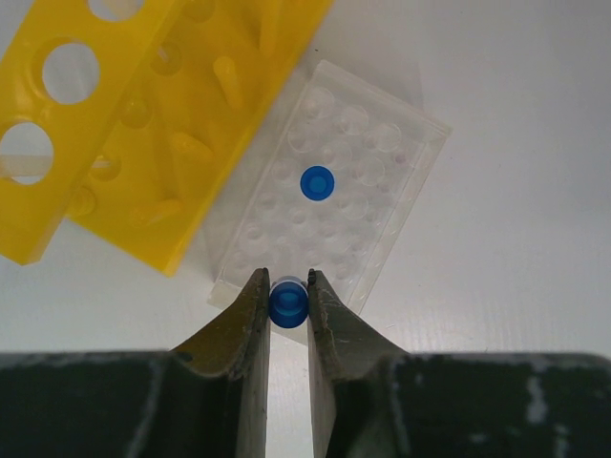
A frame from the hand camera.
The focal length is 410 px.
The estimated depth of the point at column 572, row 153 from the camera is 25.3 cm.
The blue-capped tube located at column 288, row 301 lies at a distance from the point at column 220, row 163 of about 11.7 cm.
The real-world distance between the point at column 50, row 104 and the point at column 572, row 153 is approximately 27.6 cm.
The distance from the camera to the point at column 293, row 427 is 25.2 cm.
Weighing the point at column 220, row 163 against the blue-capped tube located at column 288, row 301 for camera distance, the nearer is the blue-capped tube located at column 288, row 301.
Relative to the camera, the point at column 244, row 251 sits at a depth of 23.6 cm.
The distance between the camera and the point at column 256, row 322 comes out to 9.7 cm.
